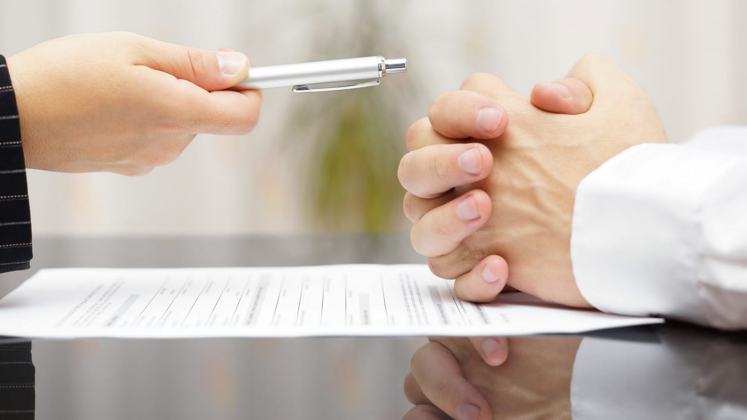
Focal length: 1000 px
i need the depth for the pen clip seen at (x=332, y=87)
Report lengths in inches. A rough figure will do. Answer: About 24 inches
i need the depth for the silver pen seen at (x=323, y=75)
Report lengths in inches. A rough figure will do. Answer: About 22 inches
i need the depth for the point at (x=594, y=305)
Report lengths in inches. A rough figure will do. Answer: About 19 inches
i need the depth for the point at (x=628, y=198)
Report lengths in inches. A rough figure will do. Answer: About 19 inches
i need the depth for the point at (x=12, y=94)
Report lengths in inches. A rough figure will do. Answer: About 20 inches
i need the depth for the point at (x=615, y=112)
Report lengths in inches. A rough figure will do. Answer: About 21 inches
